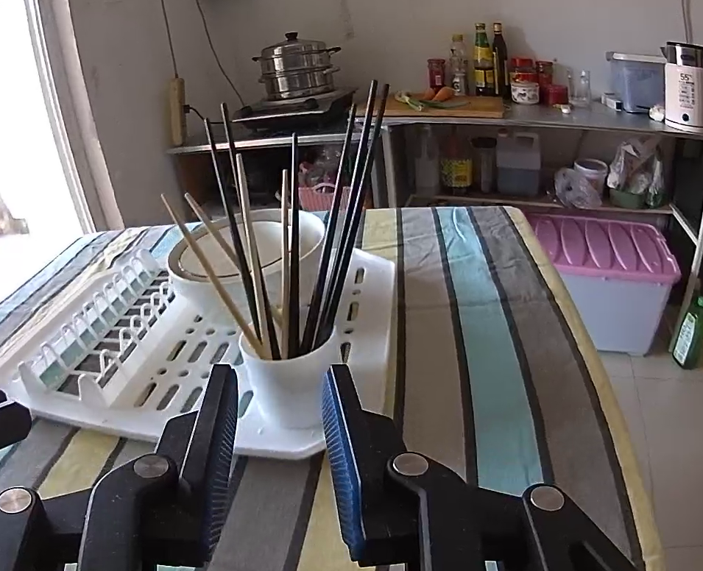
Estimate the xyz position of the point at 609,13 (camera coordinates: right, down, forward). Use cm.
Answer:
(91.7, -87.7, 114.3)

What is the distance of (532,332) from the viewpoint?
37.8 cm

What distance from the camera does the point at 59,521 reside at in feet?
0.201

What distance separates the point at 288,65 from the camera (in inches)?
50.53

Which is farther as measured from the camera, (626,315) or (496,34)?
(496,34)

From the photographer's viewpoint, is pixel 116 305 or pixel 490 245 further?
pixel 490 245

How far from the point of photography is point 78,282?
54.3 cm

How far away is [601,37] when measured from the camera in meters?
1.195

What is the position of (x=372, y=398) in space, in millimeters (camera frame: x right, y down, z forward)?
(16, 77, 306)

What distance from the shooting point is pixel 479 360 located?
35.7 cm

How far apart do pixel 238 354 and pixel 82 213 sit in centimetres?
113.8

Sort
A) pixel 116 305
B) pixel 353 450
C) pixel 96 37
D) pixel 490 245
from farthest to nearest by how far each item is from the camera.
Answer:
pixel 96 37 > pixel 490 245 > pixel 116 305 > pixel 353 450

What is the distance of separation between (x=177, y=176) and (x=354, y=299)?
122.8 centimetres

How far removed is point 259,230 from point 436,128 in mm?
1148

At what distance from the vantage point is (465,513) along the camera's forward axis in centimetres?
6.9

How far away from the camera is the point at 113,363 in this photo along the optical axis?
369 millimetres

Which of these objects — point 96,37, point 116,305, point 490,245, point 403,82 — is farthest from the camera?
point 403,82

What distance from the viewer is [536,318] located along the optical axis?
394 millimetres

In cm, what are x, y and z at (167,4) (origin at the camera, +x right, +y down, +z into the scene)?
(-59.3, -96.4, 123.8)

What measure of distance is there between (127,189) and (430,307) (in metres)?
1.152

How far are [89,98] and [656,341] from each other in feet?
6.298

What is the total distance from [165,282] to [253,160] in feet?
3.476

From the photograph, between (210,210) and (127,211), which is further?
(210,210)
